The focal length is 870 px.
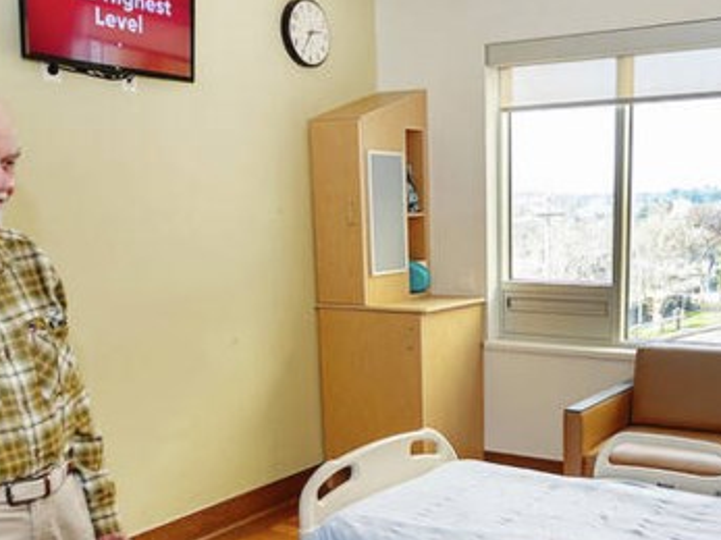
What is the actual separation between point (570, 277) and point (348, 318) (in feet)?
3.88

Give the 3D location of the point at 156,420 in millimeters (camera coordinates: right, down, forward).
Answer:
(-809, 638, 3717)

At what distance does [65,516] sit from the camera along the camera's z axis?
175cm

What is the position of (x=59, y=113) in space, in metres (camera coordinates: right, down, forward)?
(-1.03, -0.52, 3.42)

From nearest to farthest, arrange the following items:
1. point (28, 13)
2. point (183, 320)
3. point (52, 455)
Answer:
point (52, 455) < point (28, 13) < point (183, 320)

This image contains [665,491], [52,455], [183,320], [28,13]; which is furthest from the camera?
[183,320]

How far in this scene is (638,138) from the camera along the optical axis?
4.30 metres

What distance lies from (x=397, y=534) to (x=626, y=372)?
2.24 metres

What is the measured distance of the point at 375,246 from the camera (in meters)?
4.43

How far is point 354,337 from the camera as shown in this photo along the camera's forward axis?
4.40 m

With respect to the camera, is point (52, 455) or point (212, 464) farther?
point (212, 464)

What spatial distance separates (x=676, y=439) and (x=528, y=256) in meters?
1.91

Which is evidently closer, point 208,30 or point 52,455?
point 52,455

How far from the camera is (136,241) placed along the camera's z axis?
12.0ft

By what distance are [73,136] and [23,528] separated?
2.08 metres

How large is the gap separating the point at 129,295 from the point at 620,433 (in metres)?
2.09

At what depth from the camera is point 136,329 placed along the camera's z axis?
12.0 feet

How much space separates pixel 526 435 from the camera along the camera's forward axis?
4.54 m

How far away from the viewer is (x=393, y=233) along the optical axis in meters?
4.58

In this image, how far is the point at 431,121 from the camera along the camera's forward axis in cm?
481

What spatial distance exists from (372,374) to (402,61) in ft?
5.61

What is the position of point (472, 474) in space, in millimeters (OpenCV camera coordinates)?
(380, 684, 2823)
